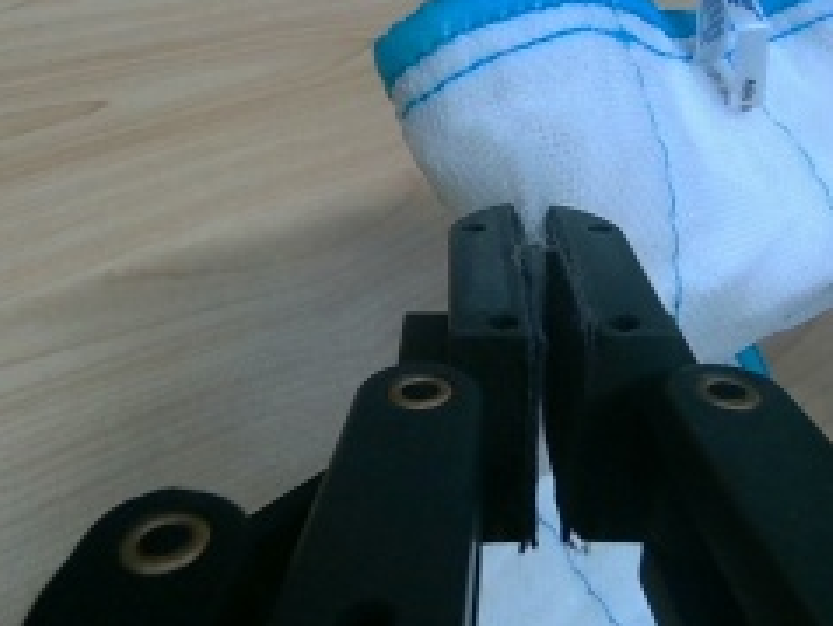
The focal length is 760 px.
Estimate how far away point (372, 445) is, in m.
0.064
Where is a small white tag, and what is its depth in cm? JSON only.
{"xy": [729, 12], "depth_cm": 13.3}
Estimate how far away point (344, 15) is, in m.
0.284
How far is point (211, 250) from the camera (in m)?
0.202
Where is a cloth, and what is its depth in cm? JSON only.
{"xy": [771, 201], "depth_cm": 13.3}
